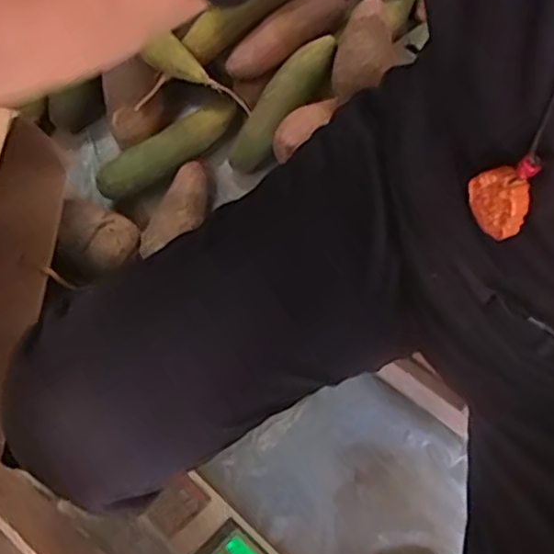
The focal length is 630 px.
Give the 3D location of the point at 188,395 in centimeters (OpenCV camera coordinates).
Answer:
(-5.1, 6.8, 36.3)

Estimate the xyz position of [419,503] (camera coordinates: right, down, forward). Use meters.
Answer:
(0.161, 0.256, 0.715)

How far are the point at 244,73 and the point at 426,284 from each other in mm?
512

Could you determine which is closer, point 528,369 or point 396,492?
point 528,369

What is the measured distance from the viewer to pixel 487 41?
0.885 feet

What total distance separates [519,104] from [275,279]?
0.183 metres

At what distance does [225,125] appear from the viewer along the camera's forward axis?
855 millimetres

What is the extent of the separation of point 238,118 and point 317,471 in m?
0.472

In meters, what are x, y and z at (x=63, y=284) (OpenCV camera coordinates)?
(-0.251, 0.008, 0.742)

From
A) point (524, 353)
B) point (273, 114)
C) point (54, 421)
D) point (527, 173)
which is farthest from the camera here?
point (273, 114)

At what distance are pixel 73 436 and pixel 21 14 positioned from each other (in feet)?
0.683

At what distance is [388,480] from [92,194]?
54.1 cm

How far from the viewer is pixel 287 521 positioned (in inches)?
27.71

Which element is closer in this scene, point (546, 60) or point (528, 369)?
point (546, 60)

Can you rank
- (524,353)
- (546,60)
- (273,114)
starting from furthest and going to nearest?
1. (273,114)
2. (524,353)
3. (546,60)

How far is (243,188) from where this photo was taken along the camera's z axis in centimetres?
85.4

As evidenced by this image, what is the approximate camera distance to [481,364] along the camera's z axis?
41.0 cm

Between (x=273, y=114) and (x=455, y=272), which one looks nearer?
(x=455, y=272)

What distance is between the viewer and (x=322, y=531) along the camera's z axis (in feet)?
2.312

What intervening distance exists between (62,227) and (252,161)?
253mm

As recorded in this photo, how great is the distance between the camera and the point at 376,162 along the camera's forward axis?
411 mm

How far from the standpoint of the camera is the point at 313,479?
724mm

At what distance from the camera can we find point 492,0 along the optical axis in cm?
25.4
